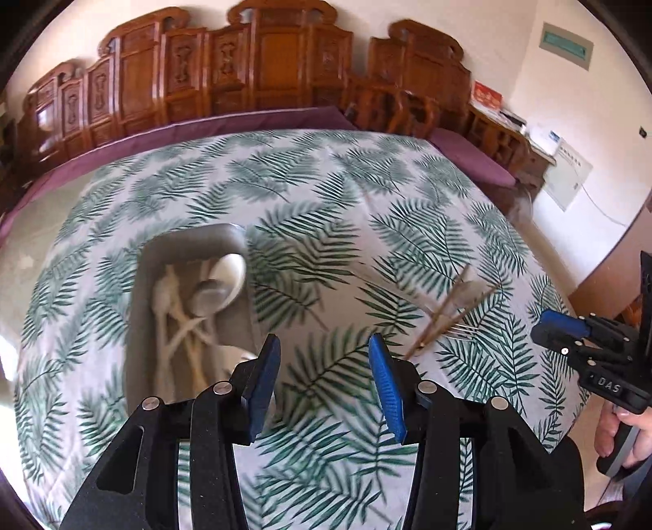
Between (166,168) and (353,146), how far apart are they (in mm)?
418

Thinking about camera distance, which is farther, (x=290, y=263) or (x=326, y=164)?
(x=326, y=164)

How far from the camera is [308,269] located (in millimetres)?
294

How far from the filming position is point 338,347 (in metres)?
0.242

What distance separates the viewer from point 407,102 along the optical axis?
617mm

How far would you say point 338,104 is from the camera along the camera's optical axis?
1.039 m

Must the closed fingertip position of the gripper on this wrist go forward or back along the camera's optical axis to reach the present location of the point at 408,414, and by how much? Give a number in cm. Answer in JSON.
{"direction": "back", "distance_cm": 6.2}

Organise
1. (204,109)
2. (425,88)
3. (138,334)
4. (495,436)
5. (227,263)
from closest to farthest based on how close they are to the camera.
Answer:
(495,436), (138,334), (227,263), (204,109), (425,88)

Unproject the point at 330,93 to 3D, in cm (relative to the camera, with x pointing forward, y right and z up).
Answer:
(99.3, 2.2, 90.2)

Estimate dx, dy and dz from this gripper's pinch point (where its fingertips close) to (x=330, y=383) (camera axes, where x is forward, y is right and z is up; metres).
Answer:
(0.088, 0.004, -0.063)

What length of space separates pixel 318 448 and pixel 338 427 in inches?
1.06

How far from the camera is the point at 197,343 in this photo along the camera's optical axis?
21.2cm

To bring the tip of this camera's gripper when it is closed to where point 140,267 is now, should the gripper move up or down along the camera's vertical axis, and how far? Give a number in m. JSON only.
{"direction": "up", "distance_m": 0.045}

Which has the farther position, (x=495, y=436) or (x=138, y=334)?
(x=138, y=334)

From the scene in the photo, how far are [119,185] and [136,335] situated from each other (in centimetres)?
40.6

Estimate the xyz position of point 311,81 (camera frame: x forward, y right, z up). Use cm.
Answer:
(93.0, -6.6, 93.6)

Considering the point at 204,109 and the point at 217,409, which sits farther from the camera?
the point at 204,109

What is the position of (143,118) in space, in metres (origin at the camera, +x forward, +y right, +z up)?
(0.784, -0.880, 0.767)

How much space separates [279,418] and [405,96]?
868mm

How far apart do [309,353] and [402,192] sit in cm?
34.2

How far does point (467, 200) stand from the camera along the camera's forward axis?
0.463m

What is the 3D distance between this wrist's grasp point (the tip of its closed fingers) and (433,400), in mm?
71

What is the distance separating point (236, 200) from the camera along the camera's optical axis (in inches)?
14.02

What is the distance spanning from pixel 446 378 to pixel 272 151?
1.636ft

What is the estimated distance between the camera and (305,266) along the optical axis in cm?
29.7

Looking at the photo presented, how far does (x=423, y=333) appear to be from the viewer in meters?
0.262

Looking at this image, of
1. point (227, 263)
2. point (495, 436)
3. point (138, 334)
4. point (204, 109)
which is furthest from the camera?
point (204, 109)
